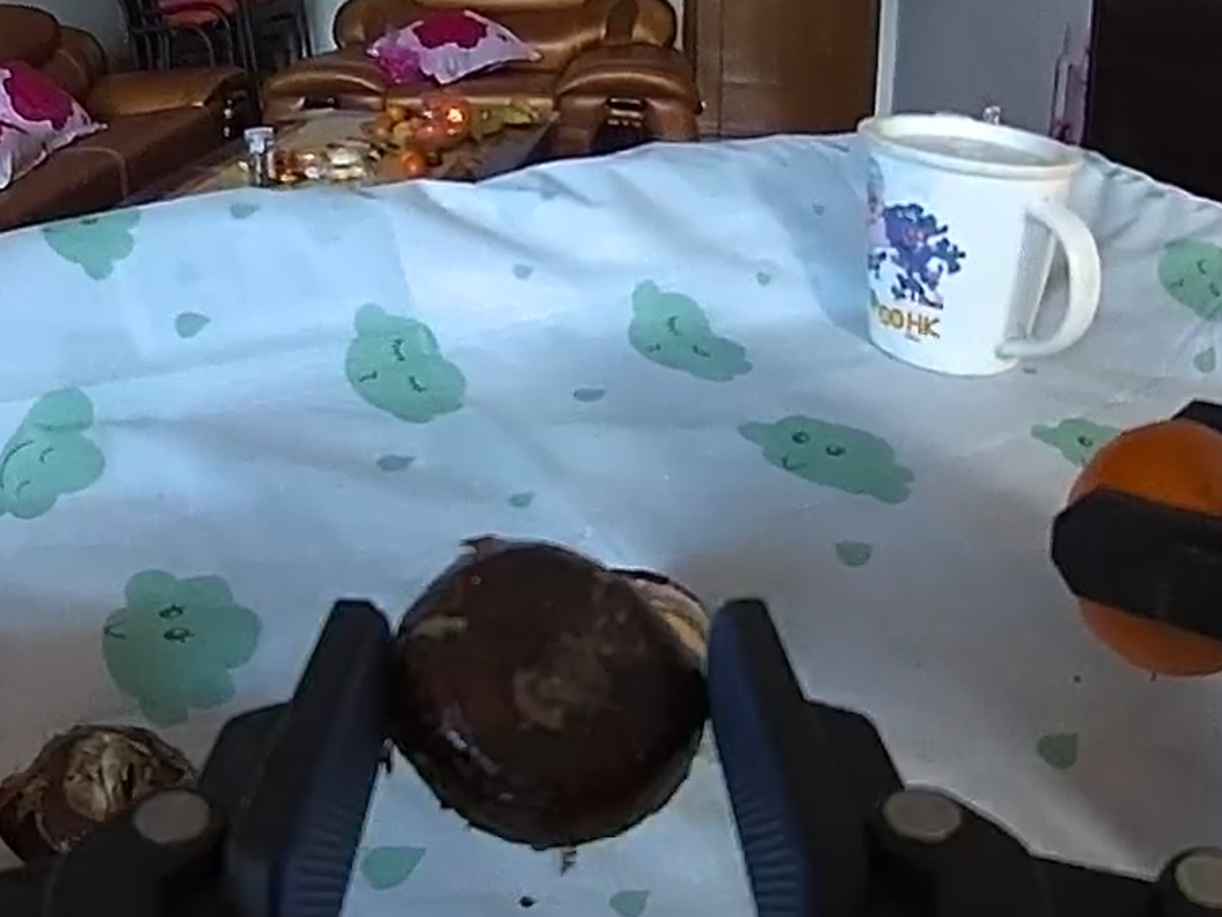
[request] A pointer held at the white mug should indicate the dark round fruit at [544, 690]. Which way in the image does it aim horizontally, right or left?
[reply] left
[request] Hooking the white mug and towing it rightward across the picture would take it which way, away from the centre or toward the centre?
[reply] away from the centre
[request] With a horizontal ruler's zero at the left edge of the photo, which has the larger reading, the dark round fruit at [544, 690] or the orange at [1175, 464]?
[reply] the orange
[request] Placing ten identical items end to end, which would make the longer row: ten of the white mug or the dark round fruit at [544, 690]?
[reply] the white mug
